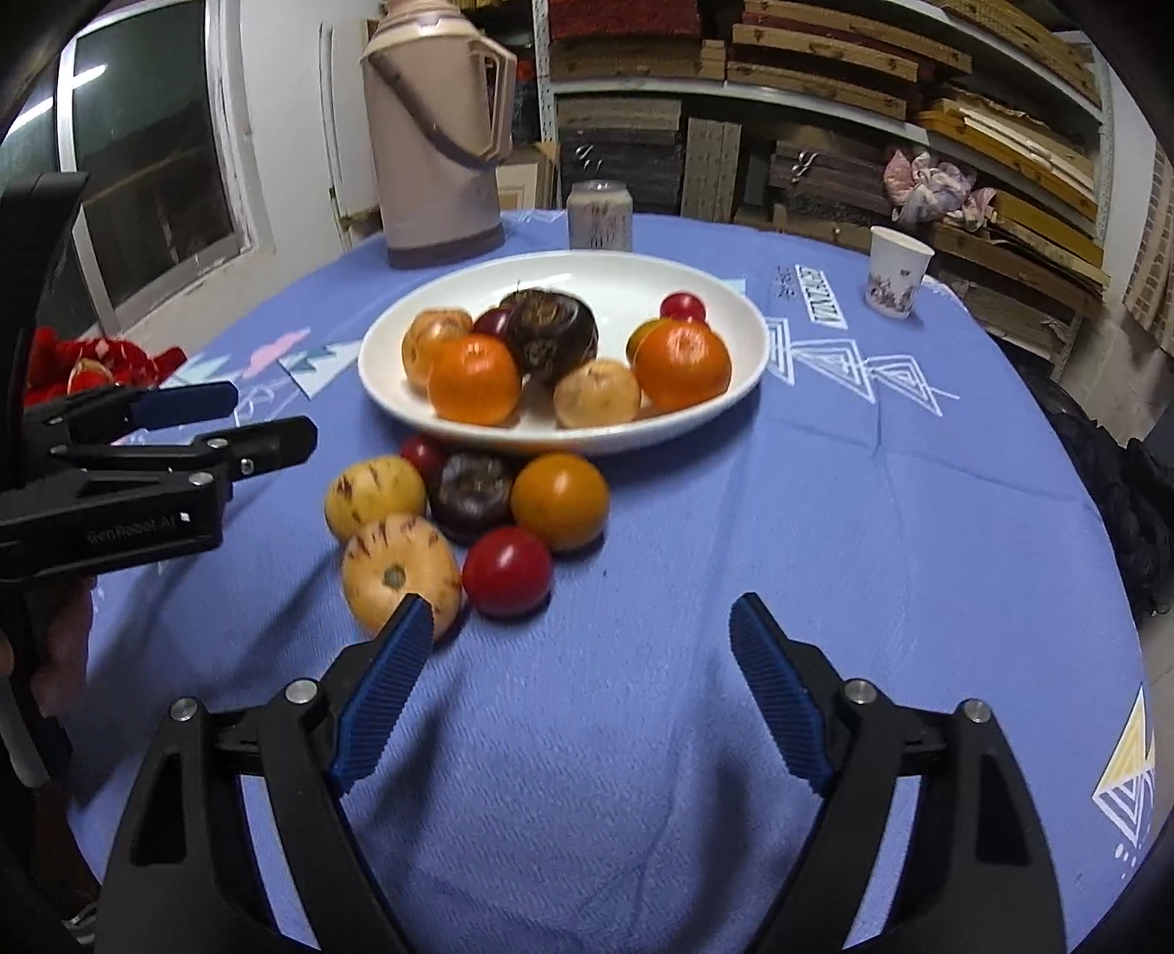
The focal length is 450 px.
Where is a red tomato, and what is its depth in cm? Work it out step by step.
Pixel: (507, 571)
Opposite edges: (462, 572), (552, 572)
Apparent span = 552 − 462 = 90 px
Actual span ≈ 3.2 cm
Distance from the camera = focal length × actual span / apparent span = 450 × 3.2 / 90 = 16.0 cm
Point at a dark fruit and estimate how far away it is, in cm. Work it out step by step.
Pixel: (552, 332)
Opposite edges: (507, 333), (597, 342)
Apparent span = √((597 − 507)² + (342 − 333)²) = 90 px
Actual span ≈ 4.4 cm
Distance from the camera = focal length × actual span / apparent span = 450 × 4.4 / 90 = 22.0 cm
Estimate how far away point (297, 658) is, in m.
0.147
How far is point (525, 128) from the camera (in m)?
1.152
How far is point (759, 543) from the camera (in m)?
0.182
